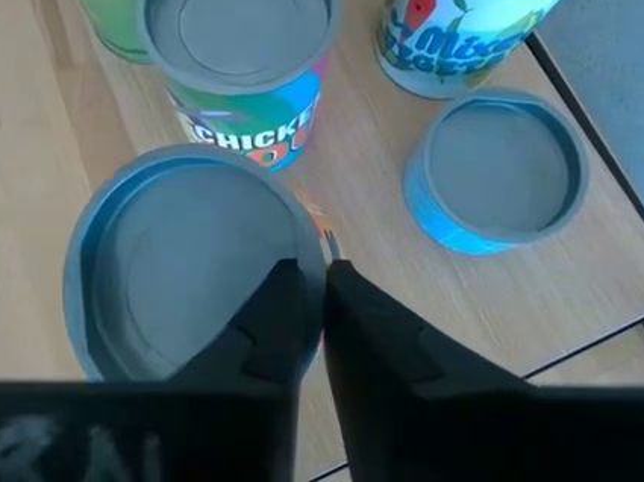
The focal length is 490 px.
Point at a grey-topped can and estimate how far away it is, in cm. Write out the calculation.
Location: (496, 173)
Endpoints: (460, 99), (526, 243)
Apparent span = √((526 - 460)² + (243 - 99)²) = 158 px
Physical span ≈ 6.2 cm
Depth = focal length × physical span / apparent span = 490 × 6.2 / 158 = 19.2 cm
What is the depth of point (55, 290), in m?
0.260
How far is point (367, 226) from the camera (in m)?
0.218
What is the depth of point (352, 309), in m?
0.082
